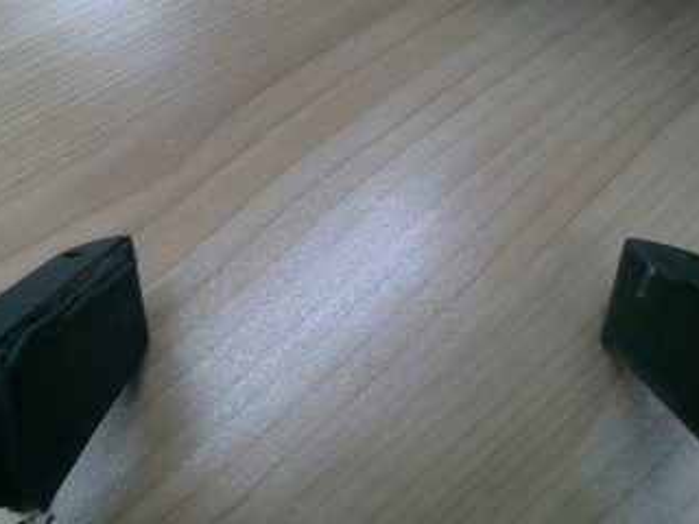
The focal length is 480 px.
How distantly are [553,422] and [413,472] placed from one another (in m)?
0.029

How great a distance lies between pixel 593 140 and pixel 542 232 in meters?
0.031

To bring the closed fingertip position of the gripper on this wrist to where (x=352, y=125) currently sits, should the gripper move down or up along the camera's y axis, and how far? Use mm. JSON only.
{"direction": "up", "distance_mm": 36}

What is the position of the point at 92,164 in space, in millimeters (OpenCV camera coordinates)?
(-61, -23, 112)

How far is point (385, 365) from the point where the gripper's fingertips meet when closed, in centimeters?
2.5

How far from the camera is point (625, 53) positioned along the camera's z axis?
0.131 meters

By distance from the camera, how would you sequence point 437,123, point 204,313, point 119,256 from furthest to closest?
point 437,123
point 204,313
point 119,256

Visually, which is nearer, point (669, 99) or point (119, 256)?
point (119, 256)

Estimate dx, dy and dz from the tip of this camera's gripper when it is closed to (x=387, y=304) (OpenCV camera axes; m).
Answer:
(-0.001, 0.007, -0.010)

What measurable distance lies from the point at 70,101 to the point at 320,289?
0.268ft

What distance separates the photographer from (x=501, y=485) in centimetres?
8.8

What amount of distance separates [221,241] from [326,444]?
0.049m

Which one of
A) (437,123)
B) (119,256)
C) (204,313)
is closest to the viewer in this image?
(119,256)

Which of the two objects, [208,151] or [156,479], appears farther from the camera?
[208,151]

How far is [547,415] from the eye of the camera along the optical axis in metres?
0.093

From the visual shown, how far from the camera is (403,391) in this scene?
3.72 inches

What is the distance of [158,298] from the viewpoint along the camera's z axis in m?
0.100

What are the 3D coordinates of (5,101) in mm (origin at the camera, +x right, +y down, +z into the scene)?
(-87, -41, 119)

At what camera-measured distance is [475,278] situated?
10.4 centimetres

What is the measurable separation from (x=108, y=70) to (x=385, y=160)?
3.04 inches

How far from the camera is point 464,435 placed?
0.092m

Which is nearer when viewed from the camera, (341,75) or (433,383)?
(433,383)

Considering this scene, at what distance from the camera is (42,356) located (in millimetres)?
60

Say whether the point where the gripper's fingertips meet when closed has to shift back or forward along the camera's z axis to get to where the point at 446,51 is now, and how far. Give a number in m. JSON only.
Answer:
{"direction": "forward", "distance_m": 0.018}

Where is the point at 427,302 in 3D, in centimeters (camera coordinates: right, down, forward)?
(1.7, 0.9, 10.2)

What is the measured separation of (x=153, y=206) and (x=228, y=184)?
1.8 centimetres

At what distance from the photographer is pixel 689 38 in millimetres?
135
